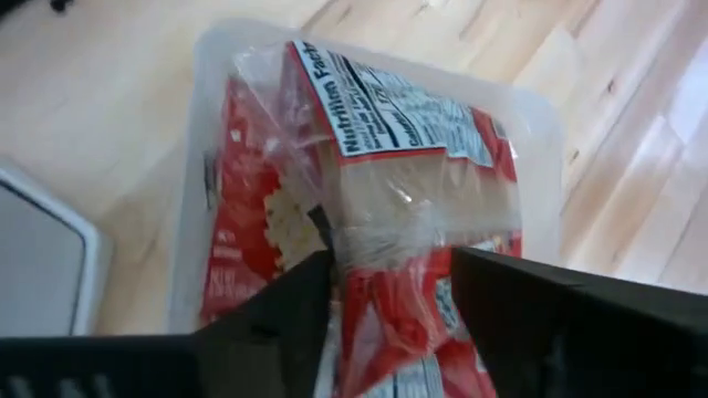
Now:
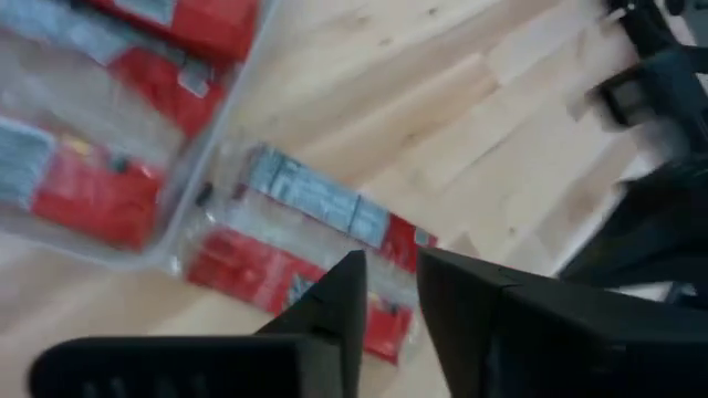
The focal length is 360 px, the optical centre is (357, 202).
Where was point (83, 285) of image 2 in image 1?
out of view
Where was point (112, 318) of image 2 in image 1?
out of view
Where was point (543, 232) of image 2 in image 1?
out of view
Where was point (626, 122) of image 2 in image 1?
moved
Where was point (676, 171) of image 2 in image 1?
moved
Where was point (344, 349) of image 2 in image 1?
on the gripper
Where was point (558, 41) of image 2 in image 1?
out of view
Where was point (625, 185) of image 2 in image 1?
out of view
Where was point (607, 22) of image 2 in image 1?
out of view
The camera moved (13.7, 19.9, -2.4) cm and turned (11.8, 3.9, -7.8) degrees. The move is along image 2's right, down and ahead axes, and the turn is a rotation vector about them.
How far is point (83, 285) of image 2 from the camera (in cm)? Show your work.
In image 1: out of view, so can't triangulate
Depth: about 19.5 cm
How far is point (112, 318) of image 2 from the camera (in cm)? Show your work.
In image 1: out of view, so can't triangulate
Depth: about 19.8 cm
